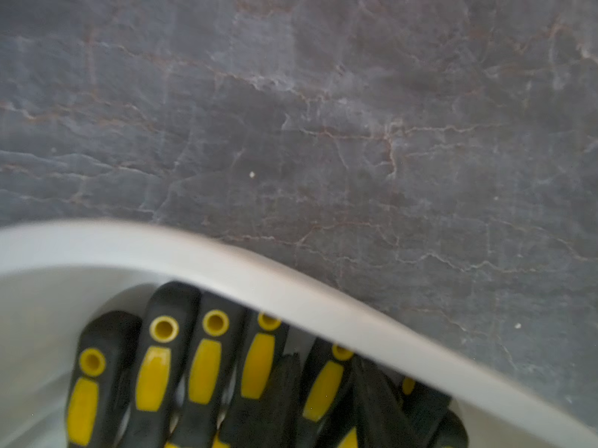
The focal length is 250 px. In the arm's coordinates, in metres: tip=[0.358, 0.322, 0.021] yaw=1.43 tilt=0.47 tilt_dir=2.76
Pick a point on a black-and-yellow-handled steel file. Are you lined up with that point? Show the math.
Black-and-yellow-handled steel file: pixel (97, 403)
Going straight down, the gripper lands at: (327, 365)
Offset right in the picture: about -0.075 m
Offset up in the picture: about -0.004 m
Picture right, in the arm's axes = (cos(yaw), sin(yaw)) = (cos(1.43), sin(1.43)) = (0.140, 0.990)
Picture up, in the arm's axes = (-sin(yaw), cos(yaw)) = (-0.990, 0.140)
Move = offset right * picture right + offset up * picture up = -0.075 * (0.140, 0.990) + (-0.004) * (-0.990, 0.140) = (-0.007, -0.075) m
Goal = tip + move = (0.358, 0.322) + (-0.007, -0.075) = (0.351, 0.247) m
Length of the move = sqrt((-0.007)^2 + (-0.075)^2) = 0.075 m
Lined up (within 0.02 m)? 0.075 >= 0.02, so no
